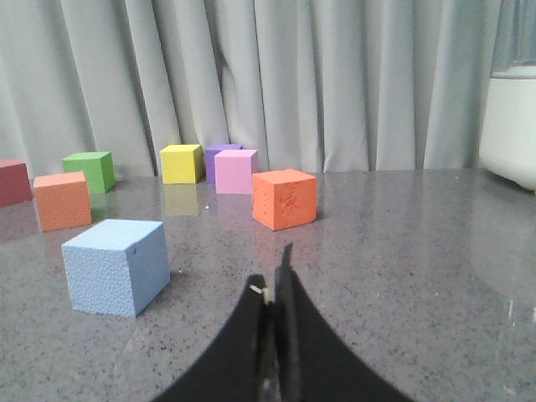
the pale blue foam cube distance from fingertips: 0.244m
